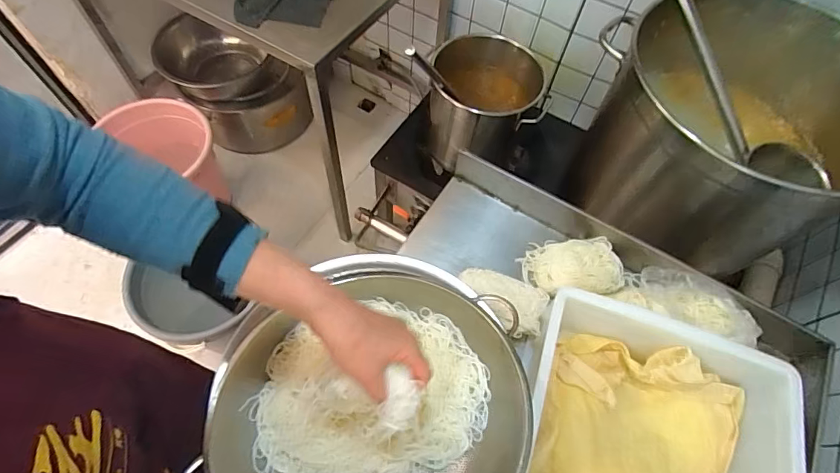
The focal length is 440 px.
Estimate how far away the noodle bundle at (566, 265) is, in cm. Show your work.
Edge pixels: (522, 272), (622, 264)
True size ≈ 16.1 cm
Size in the image = √((622 - 522)² + (272 - 264)²) = 100 px
Distance from the camera = focal length × true size / size in the image = 440 × 16.1 / 100 = 70.8 cm
